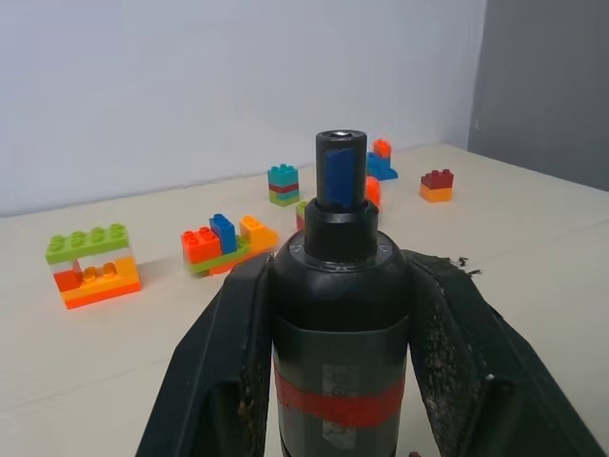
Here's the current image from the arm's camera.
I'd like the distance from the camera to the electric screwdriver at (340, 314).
7.6cm.

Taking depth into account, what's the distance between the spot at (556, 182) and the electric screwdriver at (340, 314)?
58.6cm.

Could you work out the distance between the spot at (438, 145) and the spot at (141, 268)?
61.4cm.

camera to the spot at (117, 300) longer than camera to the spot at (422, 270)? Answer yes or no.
Yes.

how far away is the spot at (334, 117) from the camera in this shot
65.6cm.

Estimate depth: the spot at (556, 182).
53.4cm.

